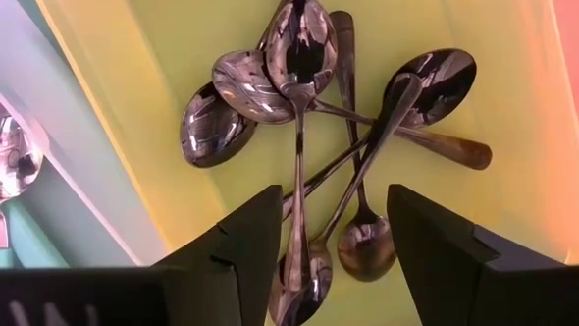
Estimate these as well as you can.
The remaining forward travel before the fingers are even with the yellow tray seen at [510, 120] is 97 mm.
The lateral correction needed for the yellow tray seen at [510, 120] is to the right.
